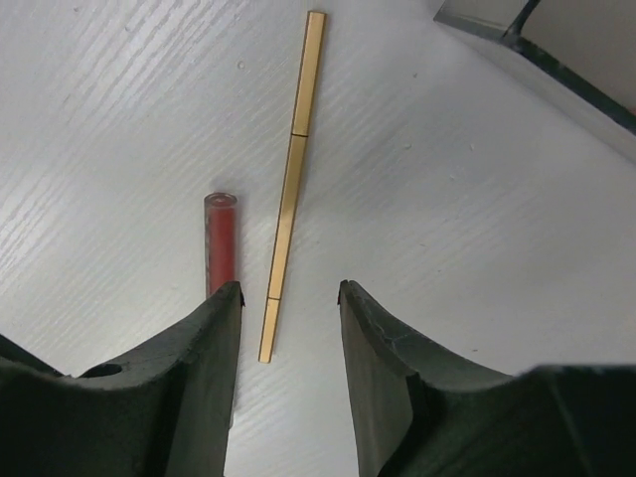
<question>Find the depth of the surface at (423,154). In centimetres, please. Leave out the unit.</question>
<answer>16.3</answer>
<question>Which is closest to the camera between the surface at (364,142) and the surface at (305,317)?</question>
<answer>surface at (364,142)</answer>
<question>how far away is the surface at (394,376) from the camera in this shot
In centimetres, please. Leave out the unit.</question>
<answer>7.0</answer>
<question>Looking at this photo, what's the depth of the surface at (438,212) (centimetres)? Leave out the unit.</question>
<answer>17.4</answer>
